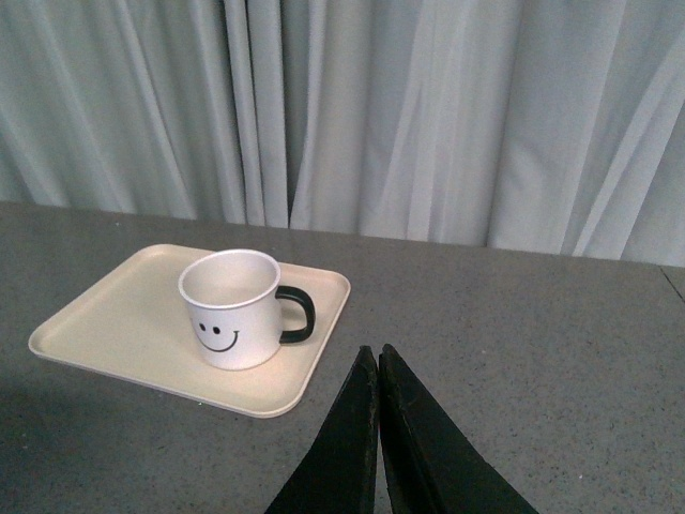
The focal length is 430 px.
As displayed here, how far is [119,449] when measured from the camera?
1.127ft

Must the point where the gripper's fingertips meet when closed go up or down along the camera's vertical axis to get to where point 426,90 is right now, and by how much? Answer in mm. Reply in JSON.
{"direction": "up", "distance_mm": 225}

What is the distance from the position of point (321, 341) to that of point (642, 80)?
43.3 centimetres

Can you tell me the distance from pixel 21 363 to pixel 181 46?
42.6cm

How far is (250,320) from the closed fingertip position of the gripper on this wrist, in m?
0.293

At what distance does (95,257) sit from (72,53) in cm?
28.9

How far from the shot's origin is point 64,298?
20.46 inches

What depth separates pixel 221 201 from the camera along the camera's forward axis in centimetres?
68.4

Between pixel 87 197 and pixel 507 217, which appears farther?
pixel 87 197

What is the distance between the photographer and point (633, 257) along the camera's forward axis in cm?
57.7

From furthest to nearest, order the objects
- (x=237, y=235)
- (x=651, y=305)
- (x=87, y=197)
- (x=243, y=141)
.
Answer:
(x=87, y=197)
(x=237, y=235)
(x=243, y=141)
(x=651, y=305)

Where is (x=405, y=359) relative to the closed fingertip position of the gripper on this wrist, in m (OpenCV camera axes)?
(0.055, 0.075, 0.330)

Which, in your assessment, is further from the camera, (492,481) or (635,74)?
(635,74)

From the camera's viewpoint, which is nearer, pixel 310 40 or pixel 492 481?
pixel 492 481

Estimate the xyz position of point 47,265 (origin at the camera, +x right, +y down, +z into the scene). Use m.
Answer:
(-0.410, 0.004, 0.586)

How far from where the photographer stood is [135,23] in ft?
1.773

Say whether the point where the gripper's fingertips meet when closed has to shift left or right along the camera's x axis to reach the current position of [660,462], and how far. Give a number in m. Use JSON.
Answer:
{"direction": "right", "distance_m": 0.242}

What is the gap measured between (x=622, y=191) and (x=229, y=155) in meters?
0.520

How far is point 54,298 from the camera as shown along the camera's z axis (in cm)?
51.9

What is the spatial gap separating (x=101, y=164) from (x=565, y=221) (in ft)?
2.290

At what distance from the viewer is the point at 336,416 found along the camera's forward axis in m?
0.074

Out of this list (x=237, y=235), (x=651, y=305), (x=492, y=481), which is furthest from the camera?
(x=237, y=235)

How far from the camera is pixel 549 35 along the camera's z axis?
444mm

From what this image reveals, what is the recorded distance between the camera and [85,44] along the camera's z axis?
0.596m

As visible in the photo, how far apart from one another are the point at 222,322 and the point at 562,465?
11.78 inches

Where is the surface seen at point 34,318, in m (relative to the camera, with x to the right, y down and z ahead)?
(-0.354, 0.065, 0.485)

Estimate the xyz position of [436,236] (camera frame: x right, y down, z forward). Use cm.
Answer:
(13.8, -3.9, 63.3)
